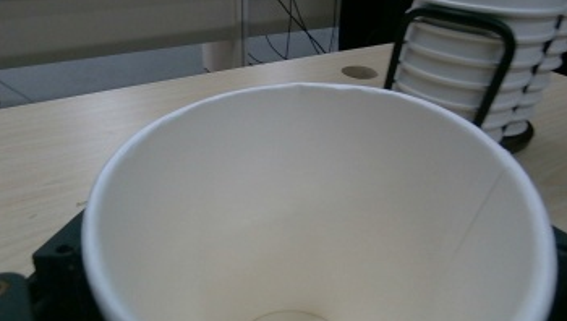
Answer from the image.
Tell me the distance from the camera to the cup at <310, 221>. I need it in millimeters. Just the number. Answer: 140
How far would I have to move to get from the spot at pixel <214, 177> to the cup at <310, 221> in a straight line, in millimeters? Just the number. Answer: 47
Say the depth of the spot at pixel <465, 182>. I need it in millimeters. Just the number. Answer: 87
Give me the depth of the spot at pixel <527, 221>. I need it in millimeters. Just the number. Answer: 68
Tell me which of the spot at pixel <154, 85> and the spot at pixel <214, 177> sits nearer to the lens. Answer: spot at pixel <214, 177>
